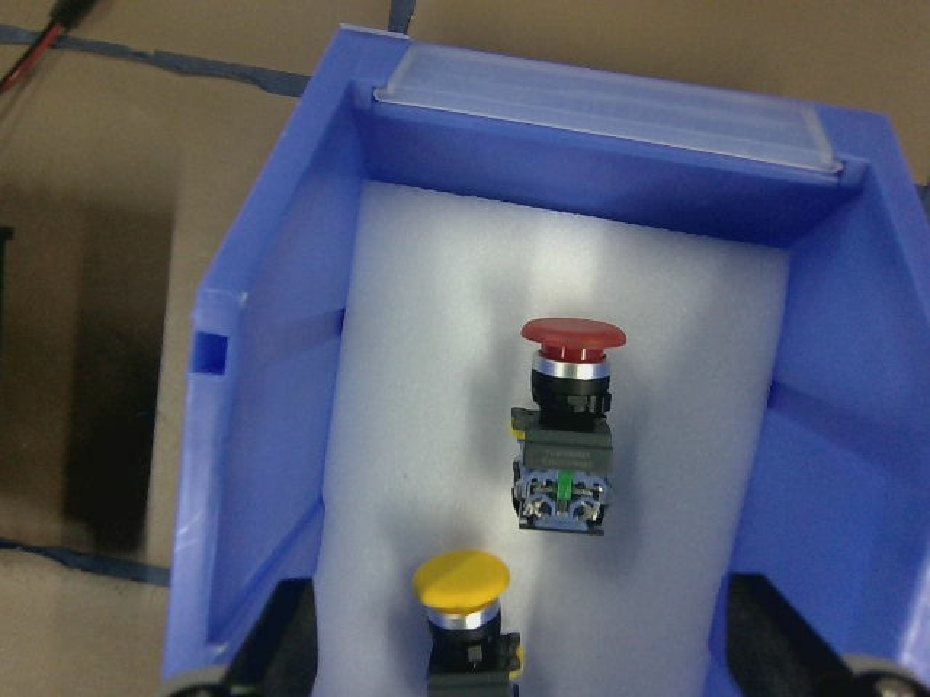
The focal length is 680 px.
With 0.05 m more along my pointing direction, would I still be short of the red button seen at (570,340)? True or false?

True.

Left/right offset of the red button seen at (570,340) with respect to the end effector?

0.024 m to the right.

